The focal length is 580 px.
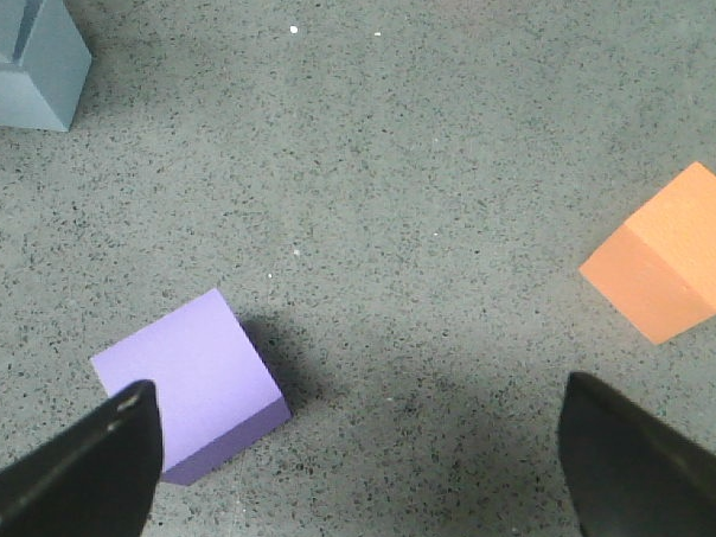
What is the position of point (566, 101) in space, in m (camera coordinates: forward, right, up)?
(0.394, 0.140, 0.113)

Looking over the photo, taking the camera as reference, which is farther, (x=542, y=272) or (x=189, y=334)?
(x=542, y=272)

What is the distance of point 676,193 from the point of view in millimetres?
298

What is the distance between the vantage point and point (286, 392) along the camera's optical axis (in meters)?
0.310

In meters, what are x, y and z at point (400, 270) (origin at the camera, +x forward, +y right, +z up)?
(0.340, 0.025, -0.001)

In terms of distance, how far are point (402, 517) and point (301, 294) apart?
0.417 ft

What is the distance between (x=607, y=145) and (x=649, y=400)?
164 mm

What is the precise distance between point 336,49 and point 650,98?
8.52 inches

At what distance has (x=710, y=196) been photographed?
0.298 metres

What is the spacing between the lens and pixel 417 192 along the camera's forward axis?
1.183 feet

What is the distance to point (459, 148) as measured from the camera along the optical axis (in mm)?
375

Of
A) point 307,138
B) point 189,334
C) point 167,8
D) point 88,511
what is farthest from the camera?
point 167,8

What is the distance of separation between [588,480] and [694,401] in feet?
0.850

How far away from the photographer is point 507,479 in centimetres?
29.9

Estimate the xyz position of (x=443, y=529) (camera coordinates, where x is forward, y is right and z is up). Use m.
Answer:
(0.289, 0.042, -0.127)

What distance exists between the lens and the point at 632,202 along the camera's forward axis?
14.38 inches

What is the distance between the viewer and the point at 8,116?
1.163 feet

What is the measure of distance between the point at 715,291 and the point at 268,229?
0.235 metres

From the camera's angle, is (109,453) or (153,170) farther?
(153,170)

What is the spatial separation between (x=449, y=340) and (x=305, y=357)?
0.081m

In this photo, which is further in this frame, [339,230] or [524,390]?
[339,230]

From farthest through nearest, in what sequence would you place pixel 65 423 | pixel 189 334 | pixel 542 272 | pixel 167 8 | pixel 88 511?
pixel 167 8 > pixel 542 272 > pixel 65 423 > pixel 189 334 > pixel 88 511

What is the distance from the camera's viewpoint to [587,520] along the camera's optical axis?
106mm
